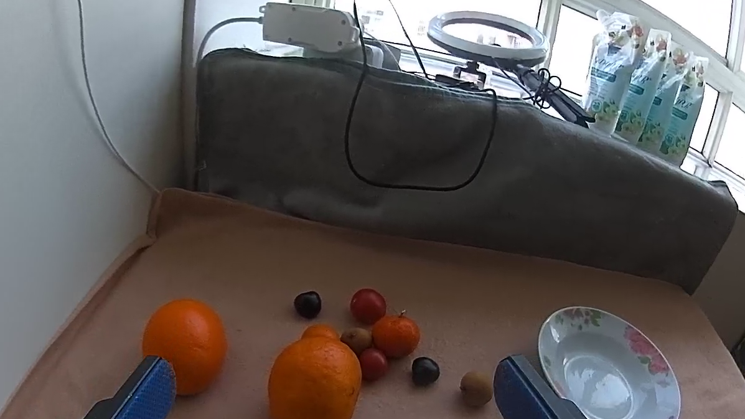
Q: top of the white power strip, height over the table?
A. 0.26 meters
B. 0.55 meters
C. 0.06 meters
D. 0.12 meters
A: A. 0.26 meters
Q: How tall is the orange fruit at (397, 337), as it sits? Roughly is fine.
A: 0.03 meters
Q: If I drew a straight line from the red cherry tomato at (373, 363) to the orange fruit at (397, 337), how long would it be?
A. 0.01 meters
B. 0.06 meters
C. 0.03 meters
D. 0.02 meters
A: C. 0.03 meters
